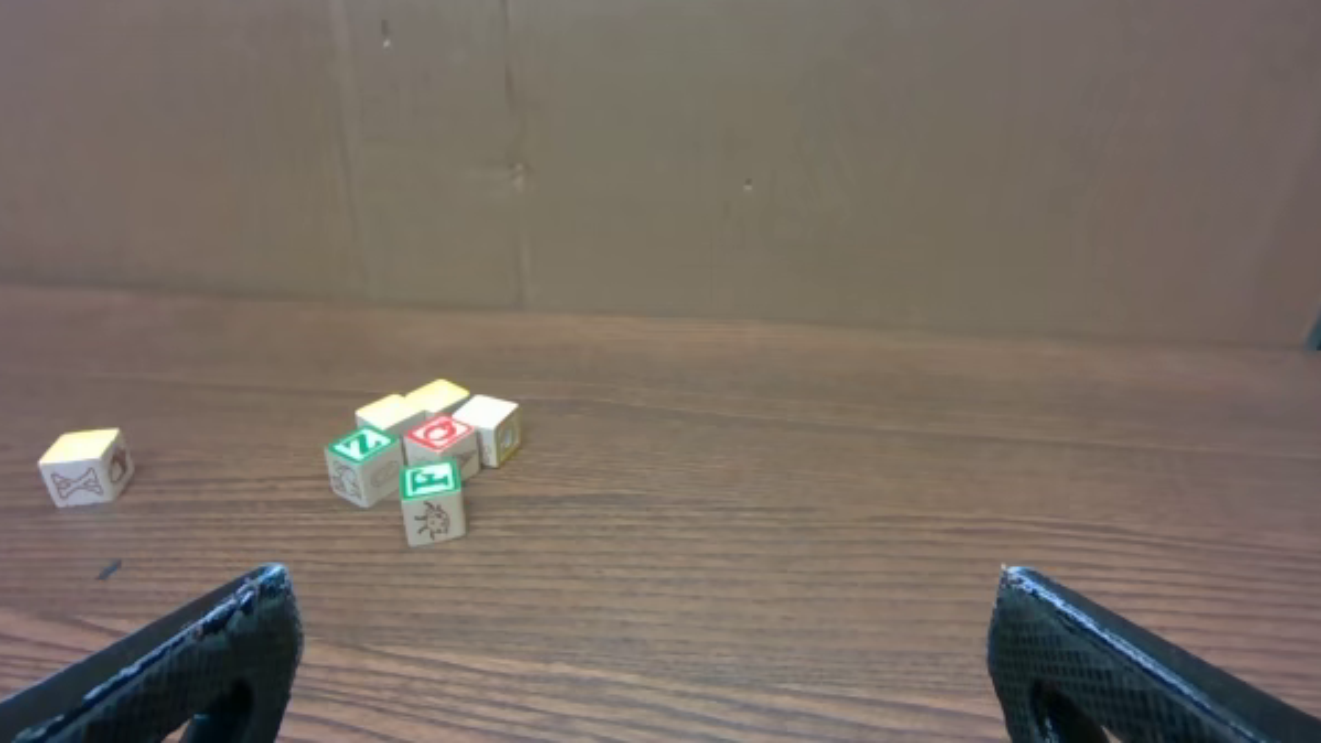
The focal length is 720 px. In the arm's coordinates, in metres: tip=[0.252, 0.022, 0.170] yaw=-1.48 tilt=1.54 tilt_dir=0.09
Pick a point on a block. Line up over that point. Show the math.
Block: at (84, 466)
Going straight down, the gripper lands: below the image
Offset right in the image ~ -0.306 m
Offset up in the image ~ 0.246 m
Image right, in the arm's axes = (cos(yaw), sin(yaw)) = (cos(-1.48), sin(-1.48)) = (0.091, -0.996)
Image up, in the arm's axes = (-sin(yaw), cos(yaw)) = (0.996, 0.091)
Move = offset right * image right + offset up * image up = -0.306 * (0.091, -0.996) + 0.246 * (0.996, 0.091) = (0.217, 0.327) m
New position = tip + move = (0.252, 0.022) + (0.217, 0.327) = (0.469, 0.349) m
Distance to move = sqrt(0.217**2 + 0.327**2) = 0.392 m
Lined up before the move (within 0.02 m)? 0.392 >= 0.02, so no
